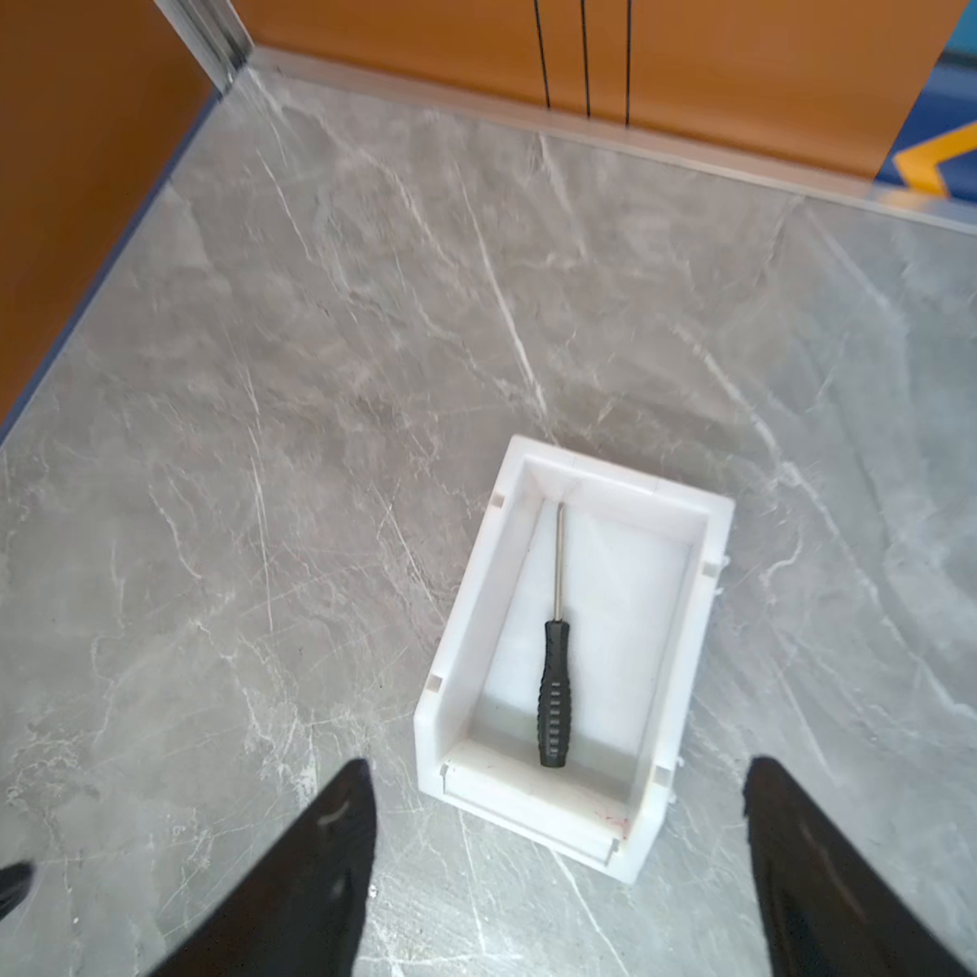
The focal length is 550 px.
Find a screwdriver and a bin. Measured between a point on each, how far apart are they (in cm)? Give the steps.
Screwdriver: pixel (554, 702), depth ≈ 31.9 cm
Bin: pixel (464, 626), depth ≈ 28.6 cm
Difference across the image ≈ 6.7 cm
Depth difference = 31.9 - 28.6 = 3.3 cm
Straight-line distance = √(difference across the image² + depth difference²) = √(6.7² + 3.3²) = 7.5 cm
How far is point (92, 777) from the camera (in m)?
0.355
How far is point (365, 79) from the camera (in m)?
0.507
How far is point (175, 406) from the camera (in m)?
0.429
